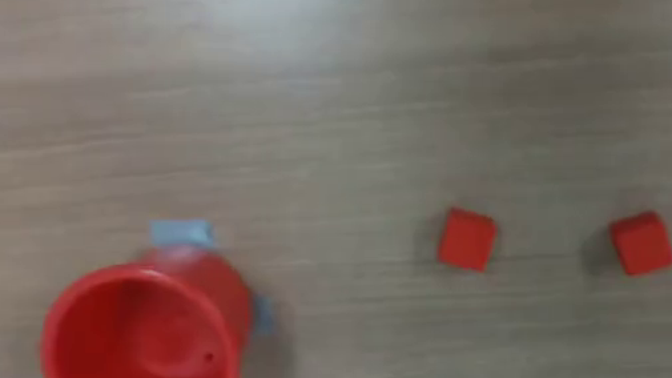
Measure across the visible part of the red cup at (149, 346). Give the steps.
Physical size ≈ 9.6 cm
Endpoints: (41, 346), (244, 346)
Size in pixels = 244 − 41 = 203 px
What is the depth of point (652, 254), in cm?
42.9
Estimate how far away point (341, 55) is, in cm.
42.9
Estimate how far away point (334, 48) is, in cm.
42.8
